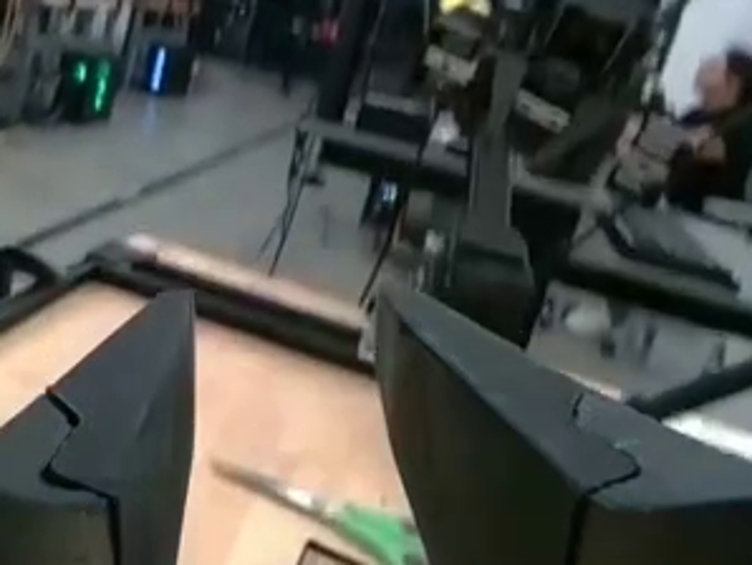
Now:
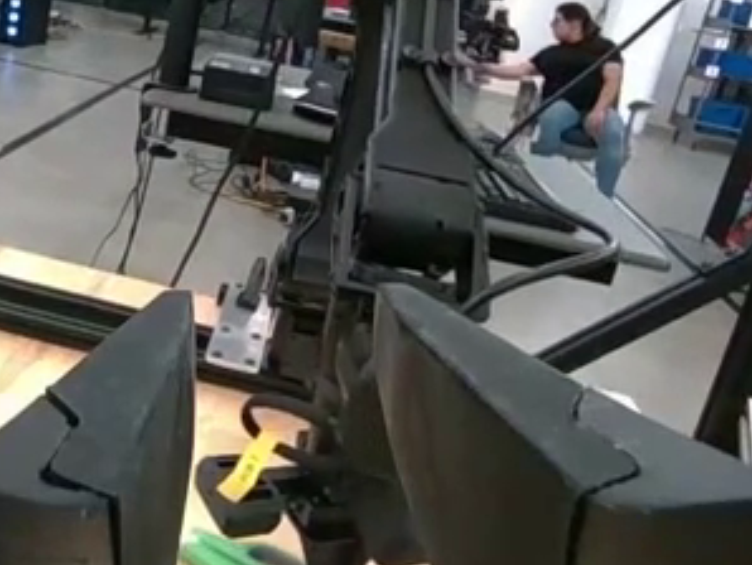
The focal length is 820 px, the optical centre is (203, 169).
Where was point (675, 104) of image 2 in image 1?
out of view
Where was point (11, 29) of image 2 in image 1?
[155, 80]
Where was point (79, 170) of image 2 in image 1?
[212, 217]
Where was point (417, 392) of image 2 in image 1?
on the gripper
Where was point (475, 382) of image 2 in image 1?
on the gripper
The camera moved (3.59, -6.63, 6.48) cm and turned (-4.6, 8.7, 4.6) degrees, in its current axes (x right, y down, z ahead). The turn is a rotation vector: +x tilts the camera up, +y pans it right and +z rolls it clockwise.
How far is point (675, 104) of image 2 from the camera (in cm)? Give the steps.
In image 1: out of view, so can't triangulate
Depth ≈ 524.9 cm
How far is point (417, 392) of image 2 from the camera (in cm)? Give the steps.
In image 1: it moves with the camera, so can't triangulate
Depth ≈ 8.8 cm
